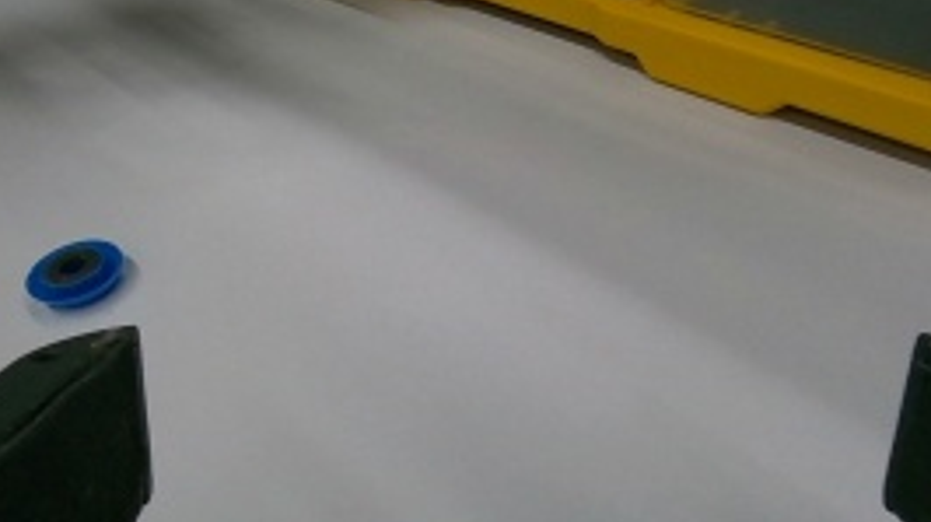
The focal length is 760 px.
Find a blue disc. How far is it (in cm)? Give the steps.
Location: (78, 271)
Endpoints: (28, 291), (124, 259)
Apparent span = √((124 − 28)² + (291 − 259)²) = 101 px
Physical span ≈ 3.0 cm
Depth = focal length × physical span ÷ apparent span = 760 × 3.0 ÷ 101 = 22.6 cm
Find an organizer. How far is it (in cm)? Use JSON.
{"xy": [880, 1], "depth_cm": 24.8}
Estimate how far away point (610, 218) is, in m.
0.25
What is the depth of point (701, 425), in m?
0.19
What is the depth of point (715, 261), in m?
0.23
